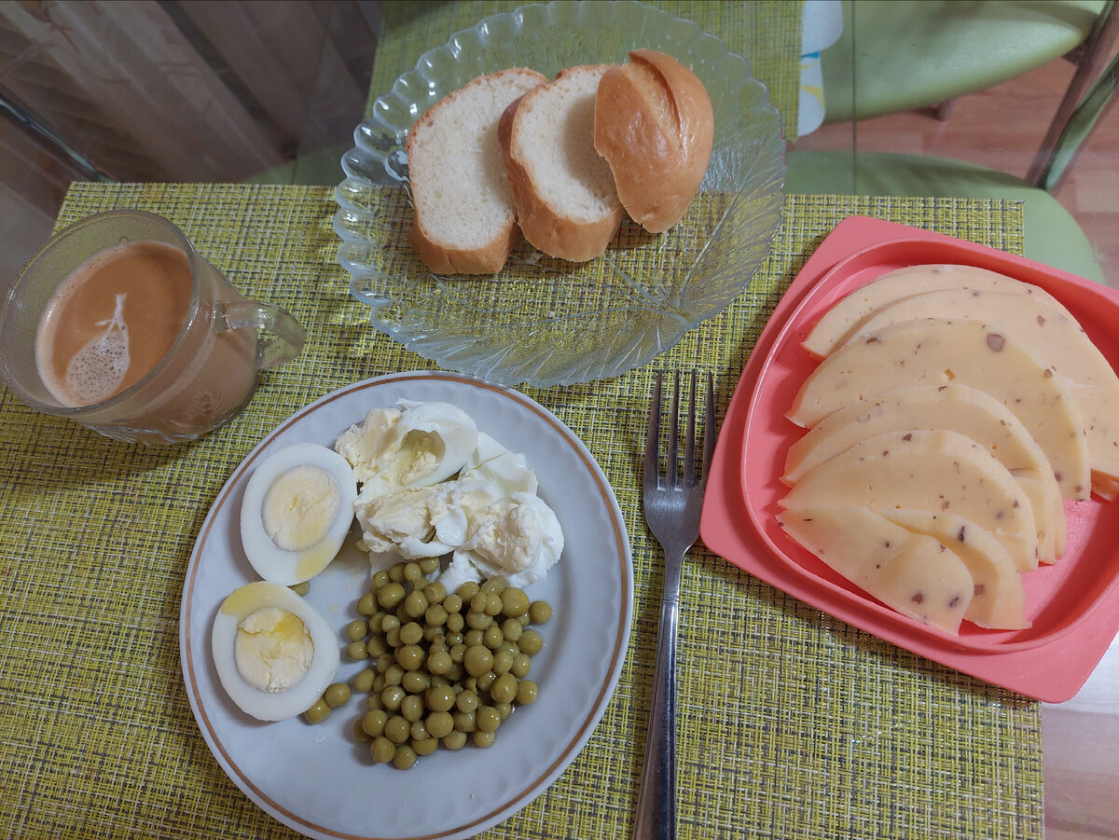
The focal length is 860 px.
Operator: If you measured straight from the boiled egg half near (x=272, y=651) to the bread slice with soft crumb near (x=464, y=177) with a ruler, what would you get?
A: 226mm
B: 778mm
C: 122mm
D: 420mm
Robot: A
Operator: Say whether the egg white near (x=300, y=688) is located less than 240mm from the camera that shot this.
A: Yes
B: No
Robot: B
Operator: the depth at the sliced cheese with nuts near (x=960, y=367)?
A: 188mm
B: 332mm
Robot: B
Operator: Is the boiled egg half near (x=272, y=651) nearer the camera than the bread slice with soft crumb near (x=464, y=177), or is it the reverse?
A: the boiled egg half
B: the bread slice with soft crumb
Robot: A
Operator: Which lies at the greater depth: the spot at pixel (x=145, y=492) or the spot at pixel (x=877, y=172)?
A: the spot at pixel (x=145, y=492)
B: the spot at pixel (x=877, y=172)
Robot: B
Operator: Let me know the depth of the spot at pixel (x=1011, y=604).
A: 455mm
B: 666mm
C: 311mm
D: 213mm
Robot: C
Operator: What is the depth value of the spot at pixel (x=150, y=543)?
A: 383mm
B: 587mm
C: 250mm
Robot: A
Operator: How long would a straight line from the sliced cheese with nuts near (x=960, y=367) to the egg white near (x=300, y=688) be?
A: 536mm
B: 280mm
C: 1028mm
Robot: B
